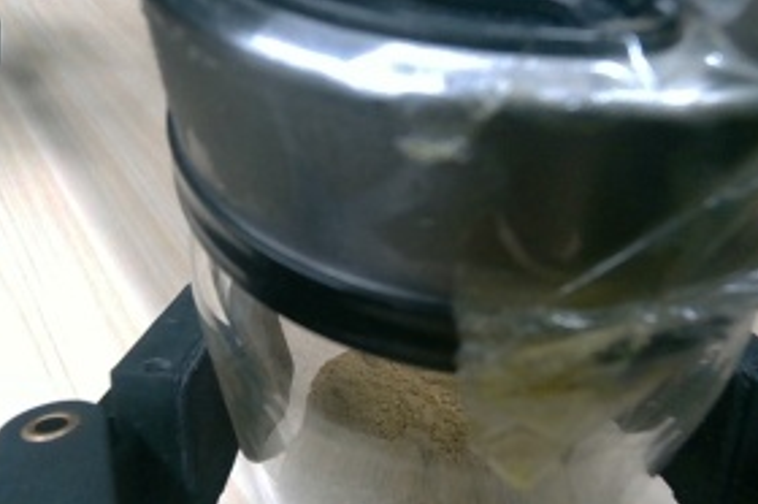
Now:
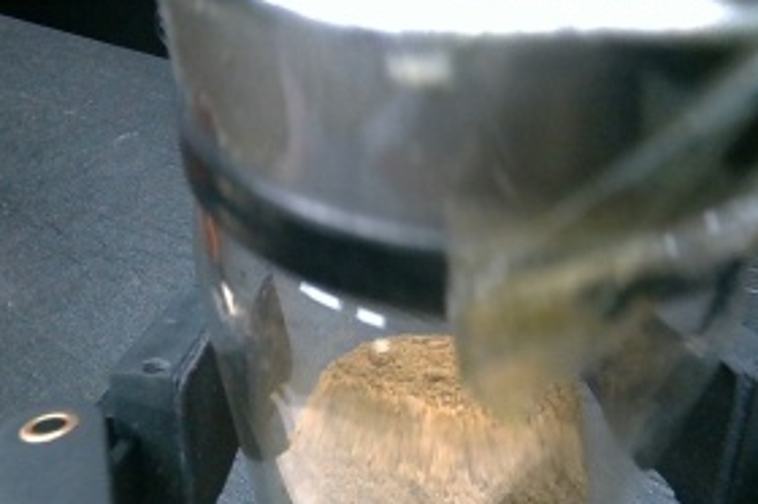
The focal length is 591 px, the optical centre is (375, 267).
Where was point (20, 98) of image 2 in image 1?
out of view
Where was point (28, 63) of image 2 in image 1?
out of view
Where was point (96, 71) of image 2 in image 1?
out of view
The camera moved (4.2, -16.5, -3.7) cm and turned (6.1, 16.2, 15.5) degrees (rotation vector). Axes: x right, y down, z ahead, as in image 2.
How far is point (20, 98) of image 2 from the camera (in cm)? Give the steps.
Same point in image 1: out of view, so can't triangulate
Depth by eye ≈ 42.6 cm
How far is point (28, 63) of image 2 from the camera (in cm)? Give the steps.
Same point in image 1: out of view, so can't triangulate
Depth by eye ≈ 47.8 cm
